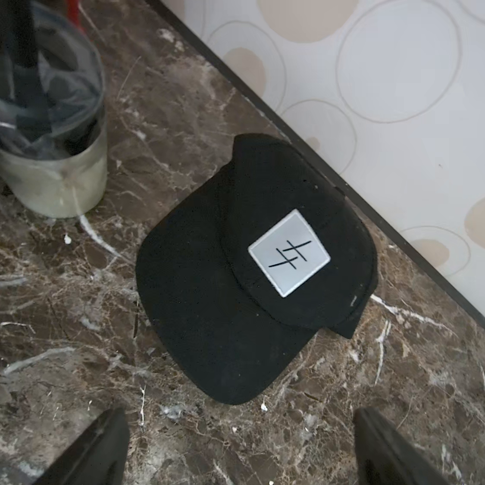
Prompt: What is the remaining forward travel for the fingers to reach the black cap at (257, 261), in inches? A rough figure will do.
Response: 6

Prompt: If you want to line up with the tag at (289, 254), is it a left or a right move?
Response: right

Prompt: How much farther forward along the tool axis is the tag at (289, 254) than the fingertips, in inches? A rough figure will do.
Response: 6

